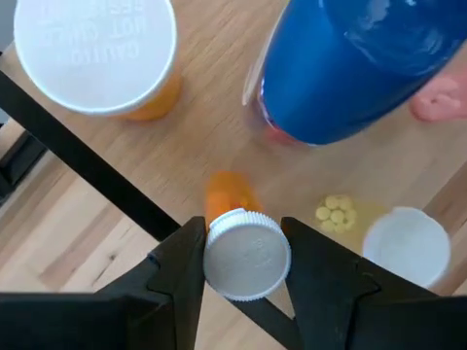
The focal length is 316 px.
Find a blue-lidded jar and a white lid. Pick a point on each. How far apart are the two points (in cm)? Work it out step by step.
Blue-lidded jar: pixel (364, 58), depth ≈ 6.7 cm
White lid: pixel (95, 49), depth ≈ 8.9 cm
Gap across the image ≈ 6.7 cm
Depth gap = 8.9 - 6.7 = 2.2 cm
Straight-line distance = sqrt(gap across the image^2 + depth gap^2) = sqrt(6.7^2 + 2.2^2) = 7.1 cm
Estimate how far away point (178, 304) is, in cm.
6.1
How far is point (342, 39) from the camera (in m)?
0.066
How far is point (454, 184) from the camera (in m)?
0.318
